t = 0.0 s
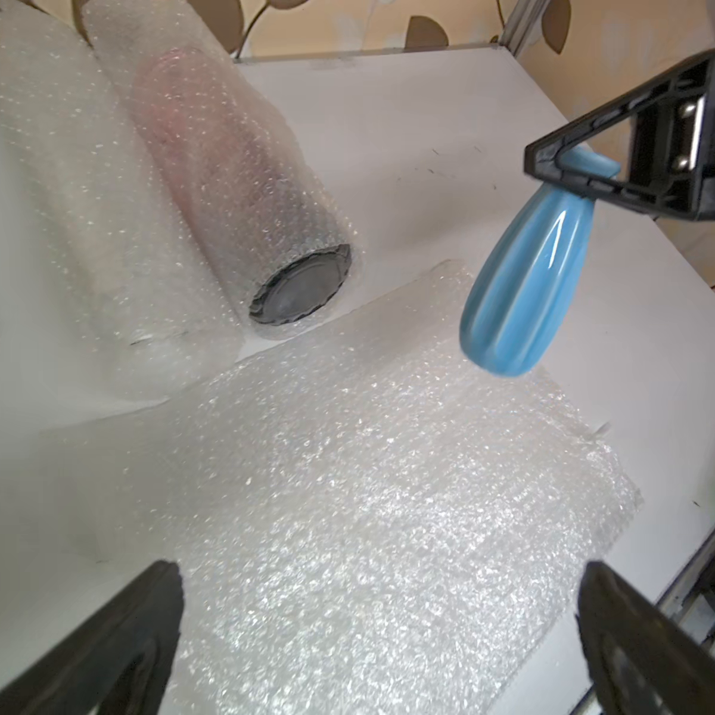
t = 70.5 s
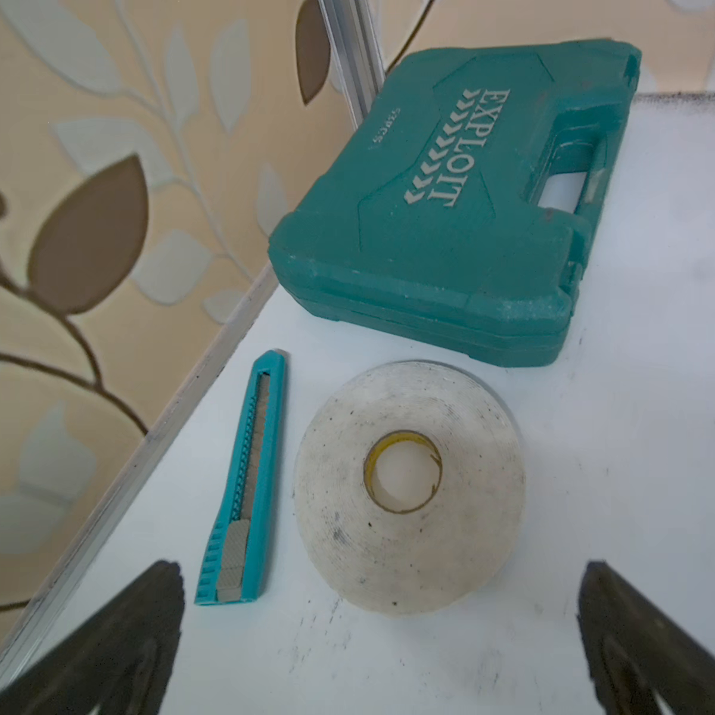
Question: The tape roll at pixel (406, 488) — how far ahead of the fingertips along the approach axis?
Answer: 95 millimetres

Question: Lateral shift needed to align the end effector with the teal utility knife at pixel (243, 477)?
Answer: left: 78 millimetres

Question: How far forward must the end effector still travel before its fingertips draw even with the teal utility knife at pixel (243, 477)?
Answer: 112 millimetres

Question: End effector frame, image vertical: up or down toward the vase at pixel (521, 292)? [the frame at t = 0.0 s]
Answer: up

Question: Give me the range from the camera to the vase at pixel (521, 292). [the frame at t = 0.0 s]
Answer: 233 millimetres

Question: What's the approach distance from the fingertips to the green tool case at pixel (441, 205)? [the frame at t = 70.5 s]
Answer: 189 millimetres

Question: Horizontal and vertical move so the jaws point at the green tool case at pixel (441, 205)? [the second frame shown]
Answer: right: 37 millimetres; up: 54 millimetres

